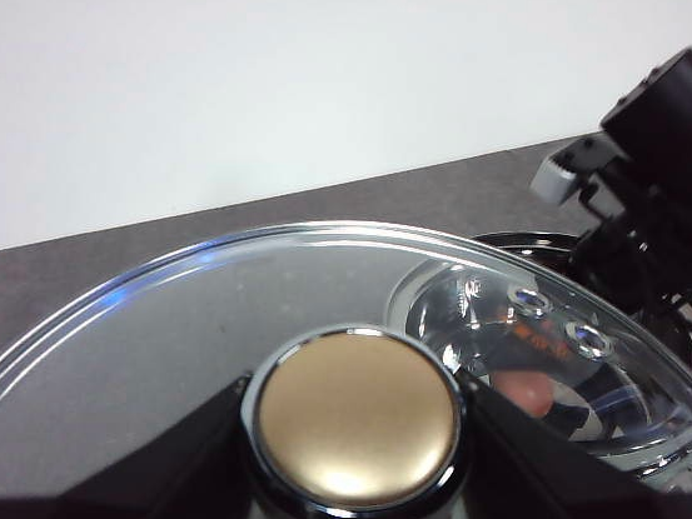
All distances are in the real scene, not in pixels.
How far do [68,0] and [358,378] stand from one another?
29.57 inches

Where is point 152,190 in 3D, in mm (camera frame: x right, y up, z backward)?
(-291, 103, -863)

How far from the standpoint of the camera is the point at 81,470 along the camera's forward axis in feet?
0.505

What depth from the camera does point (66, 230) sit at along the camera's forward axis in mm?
869

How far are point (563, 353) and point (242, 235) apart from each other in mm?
118

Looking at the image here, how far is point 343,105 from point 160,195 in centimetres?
30.7

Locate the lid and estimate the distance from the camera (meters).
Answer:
(134, 347), 0.179 meters

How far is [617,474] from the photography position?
0.273 ft

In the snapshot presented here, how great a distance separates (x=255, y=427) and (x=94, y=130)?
797mm

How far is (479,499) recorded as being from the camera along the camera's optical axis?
10.5 cm

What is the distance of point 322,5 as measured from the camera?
758mm

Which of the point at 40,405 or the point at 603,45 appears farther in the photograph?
the point at 603,45

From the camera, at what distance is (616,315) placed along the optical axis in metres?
0.186

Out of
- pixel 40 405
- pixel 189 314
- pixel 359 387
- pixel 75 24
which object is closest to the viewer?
pixel 359 387

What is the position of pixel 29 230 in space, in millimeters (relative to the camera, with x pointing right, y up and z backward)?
(-469, 42, -857)

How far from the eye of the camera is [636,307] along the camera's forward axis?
37.7cm

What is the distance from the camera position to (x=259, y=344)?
184 mm
